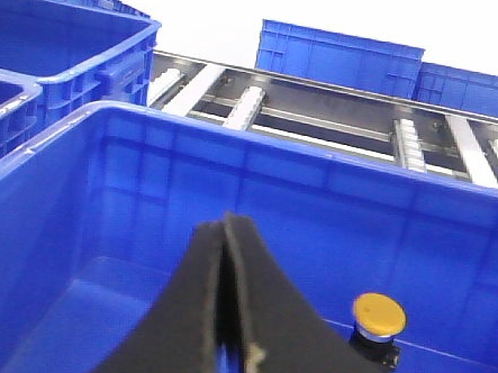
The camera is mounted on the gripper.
### Is the 2.5 inches finger gap too small to fit the yellow button?
[a] Yes [b] No
b

### relative to the blue supply crate at <296, 49>, is the yellow button down or up in the photo
[a] up [b] down
b

### Destination is the yellow button. Moving the blue supply crate at <296, 49> there: closer to the camera or farther from the camera?
[a] farther [b] closer
b

### Move the yellow button, not the camera: which way, horizontally, gets it centred in the image?
[a] left [b] right
a

